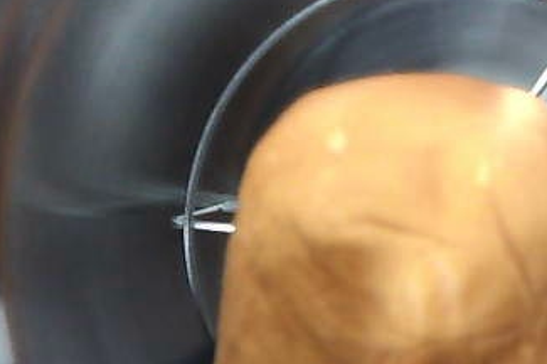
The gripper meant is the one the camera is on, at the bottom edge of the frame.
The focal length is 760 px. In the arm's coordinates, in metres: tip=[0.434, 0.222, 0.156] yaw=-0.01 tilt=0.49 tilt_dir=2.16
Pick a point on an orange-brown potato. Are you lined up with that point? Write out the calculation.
Orange-brown potato: pixel (408, 246)
Spot straight below the gripper: (381, 360)
Gap right in the picture ≈ 0.013 m
Gap up in the picture ≈ 0.021 m
Picture right, in the arm's axes = (cos(yaw), sin(yaw)) = (cos(-0.01), sin(-0.01)) = (1.000, -0.010)
Picture up, in the arm's axes = (-sin(yaw), cos(yaw)) = (0.010, 1.000)
Move = gap right × picture right + gap up × picture up = 0.013 × (1.000, -0.010) + 0.021 × (0.010, 1.000) = (0.013, 0.021) m
Goal = tip + move = (0.434, 0.222) + (0.013, 0.021) = (0.447, 0.243) m
Distance to move = √(0.013² + 0.021²) = 0.025 m
Lined up (within 0.02 m)? 0.025 ≥ 0.02, so no
